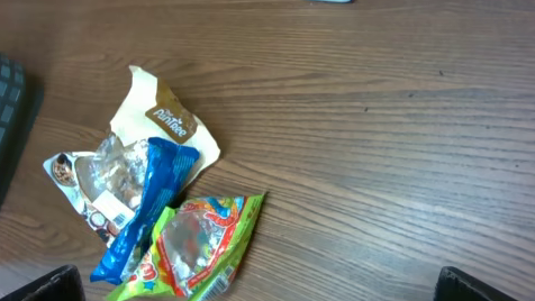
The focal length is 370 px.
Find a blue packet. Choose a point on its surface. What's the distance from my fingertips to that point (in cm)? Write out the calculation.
Where the fingertips would meet: at (255, 286), depth ~ 9.5 cm
Blue packet: at (171, 157), depth ~ 44.7 cm
Ahead = object depth - fingertip depth = 44.7 - 9.5 = 35.2 cm
Right of the fingertips ~ -10.4 cm
Down from the fingertips ~ -2.8 cm
Distance = sqrt(ahead**2 + right**2 + down**2) = sqrt(35.2**2 + (-10.4)**2 + (-2.8)**2) = 36.8 cm
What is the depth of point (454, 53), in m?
0.364
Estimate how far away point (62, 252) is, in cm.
52.9
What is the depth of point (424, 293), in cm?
32.6
